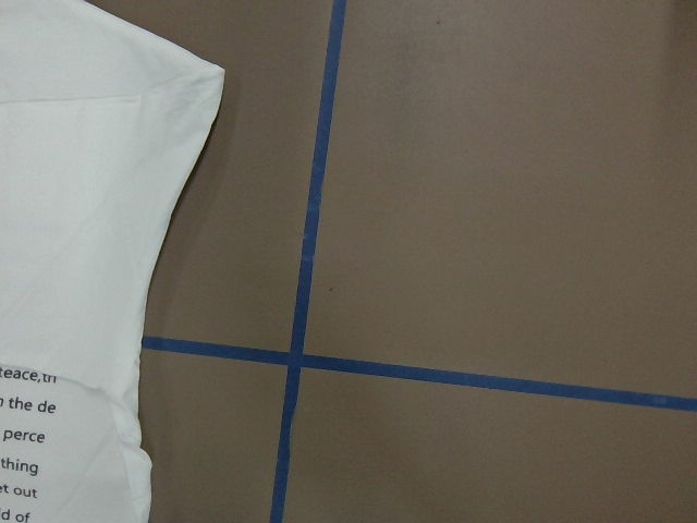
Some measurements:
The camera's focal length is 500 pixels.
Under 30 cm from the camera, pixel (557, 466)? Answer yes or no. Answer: No.
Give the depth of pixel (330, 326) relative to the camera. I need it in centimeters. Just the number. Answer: 38.4
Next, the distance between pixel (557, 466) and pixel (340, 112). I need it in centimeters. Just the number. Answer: 31.6
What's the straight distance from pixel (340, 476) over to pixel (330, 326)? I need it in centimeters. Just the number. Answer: 11.6
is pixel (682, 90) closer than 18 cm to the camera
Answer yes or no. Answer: No.
